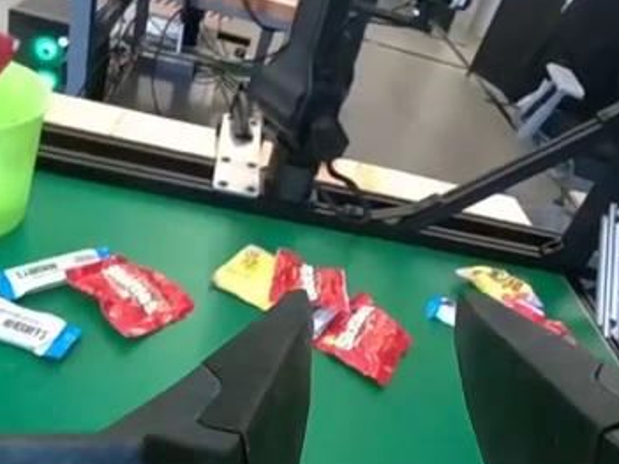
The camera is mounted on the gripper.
- What's the z-distance of the point at (x=23, y=82) from the camera? Give it in mm. A rough figure will do. Answer in a sentence.
- Seen from the camera, the point at (x=23, y=82) lies at a depth of 502 millimeters.
- The point at (x=604, y=397) vs the point at (x=96, y=44): is the first one nearer the camera?
- yes
- Which is further off, the point at (x=565, y=67) or the point at (x=387, y=53)? Answer in a sentence.
- Between the point at (x=565, y=67) and the point at (x=387, y=53), the object deeper in the scene is the point at (x=387, y=53).
- camera to the point at (x=350, y=314) distance pls
Give it in mm. A rough figure will do. Answer in a sentence.
- The distance between the lens and the point at (x=350, y=314) is 522 millimeters.
- how far away is the point at (x=604, y=397) from the point at (x=284, y=364)
Give it in mm. A rough figure will do. Answer in a sentence.
- The straight-line distance between the point at (x=284, y=364) and the point at (x=604, y=397) is 39 millimeters.
